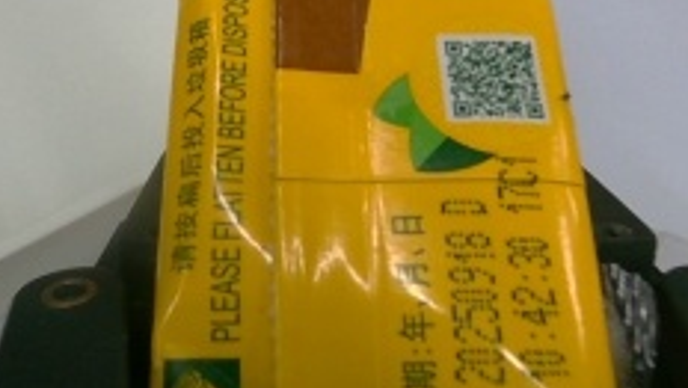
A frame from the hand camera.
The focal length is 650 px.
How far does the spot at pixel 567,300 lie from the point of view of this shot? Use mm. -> About 69 millimeters
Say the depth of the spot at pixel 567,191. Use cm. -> About 7.3 centimeters
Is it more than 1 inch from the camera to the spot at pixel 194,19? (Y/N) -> Y
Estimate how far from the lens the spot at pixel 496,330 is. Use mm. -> About 68 millimeters
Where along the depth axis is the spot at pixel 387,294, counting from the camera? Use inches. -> About 2.7 inches
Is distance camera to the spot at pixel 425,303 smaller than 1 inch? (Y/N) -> N
